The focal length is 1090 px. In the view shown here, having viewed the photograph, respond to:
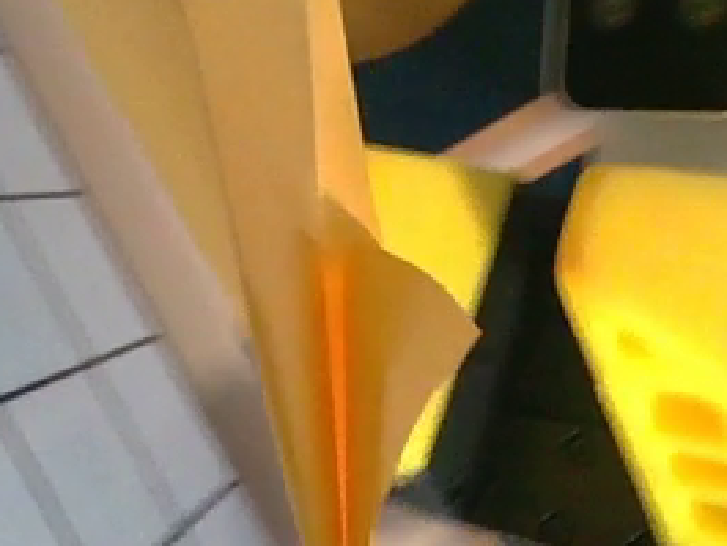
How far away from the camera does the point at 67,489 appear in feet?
1.61

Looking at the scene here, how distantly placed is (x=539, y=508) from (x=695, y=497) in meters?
0.05

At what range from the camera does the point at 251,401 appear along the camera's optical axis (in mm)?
740

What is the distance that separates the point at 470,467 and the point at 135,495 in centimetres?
37.6

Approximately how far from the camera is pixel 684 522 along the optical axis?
152 millimetres

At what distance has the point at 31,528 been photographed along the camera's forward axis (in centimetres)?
45.2

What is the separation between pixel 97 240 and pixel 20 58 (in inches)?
5.21

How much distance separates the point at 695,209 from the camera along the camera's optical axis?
0.415 ft

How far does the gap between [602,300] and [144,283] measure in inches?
23.09

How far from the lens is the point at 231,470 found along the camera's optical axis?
0.66 metres

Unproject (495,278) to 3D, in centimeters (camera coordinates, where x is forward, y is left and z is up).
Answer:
(19.9, -2.4, -0.1)

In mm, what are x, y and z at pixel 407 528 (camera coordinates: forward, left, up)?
(703, -28, -166)

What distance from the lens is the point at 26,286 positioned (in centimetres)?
55.0

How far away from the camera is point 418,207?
0.578ft

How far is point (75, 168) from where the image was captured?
676 millimetres

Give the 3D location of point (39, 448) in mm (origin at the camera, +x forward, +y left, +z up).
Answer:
(488, 148, -80)

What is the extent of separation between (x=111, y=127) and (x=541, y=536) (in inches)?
24.26
